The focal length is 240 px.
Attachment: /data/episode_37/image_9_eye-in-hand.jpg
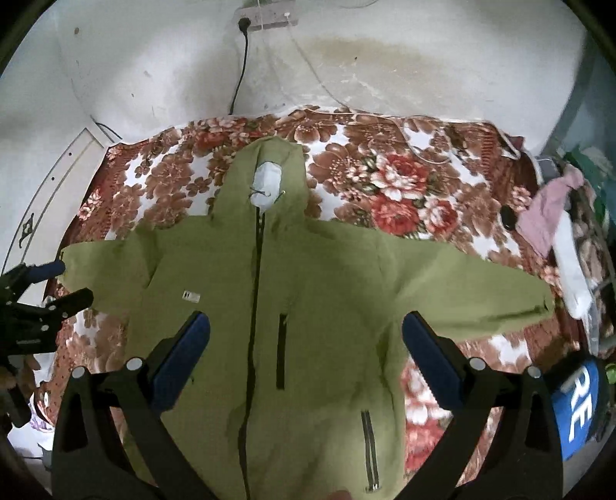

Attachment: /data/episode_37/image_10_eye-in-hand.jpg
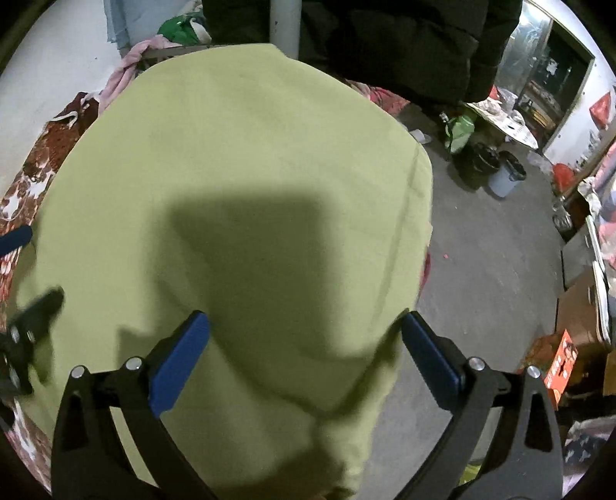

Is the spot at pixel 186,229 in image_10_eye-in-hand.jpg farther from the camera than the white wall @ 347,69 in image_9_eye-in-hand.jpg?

No

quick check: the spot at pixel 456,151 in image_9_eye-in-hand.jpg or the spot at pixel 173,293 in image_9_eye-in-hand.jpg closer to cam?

The spot at pixel 173,293 in image_9_eye-in-hand.jpg

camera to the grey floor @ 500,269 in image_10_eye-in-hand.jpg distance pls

101.2 cm

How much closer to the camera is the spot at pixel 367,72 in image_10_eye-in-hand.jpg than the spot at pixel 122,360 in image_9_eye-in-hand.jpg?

10.7 cm

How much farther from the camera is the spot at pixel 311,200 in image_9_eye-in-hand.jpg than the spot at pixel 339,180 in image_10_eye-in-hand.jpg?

50.9 cm

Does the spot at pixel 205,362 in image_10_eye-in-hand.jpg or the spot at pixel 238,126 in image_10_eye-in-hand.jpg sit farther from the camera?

The spot at pixel 238,126 in image_10_eye-in-hand.jpg

